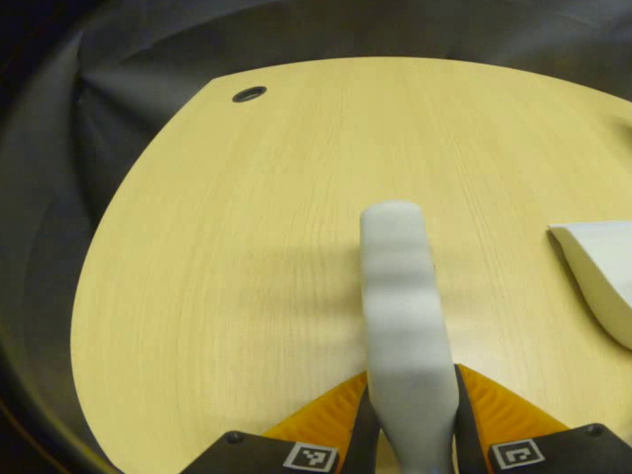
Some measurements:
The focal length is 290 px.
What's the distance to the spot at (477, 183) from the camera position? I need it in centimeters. Roughly 24.0 centimeters from the viewpoint.
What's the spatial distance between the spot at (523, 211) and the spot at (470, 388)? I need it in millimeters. approx 201 millimeters
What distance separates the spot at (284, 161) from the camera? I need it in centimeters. 30.6 centimeters or so.
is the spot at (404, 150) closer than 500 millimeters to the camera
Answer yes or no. yes
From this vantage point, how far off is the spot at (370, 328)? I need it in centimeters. Close to 11.6 centimeters.
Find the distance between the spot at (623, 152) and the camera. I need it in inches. 8.7 inches.
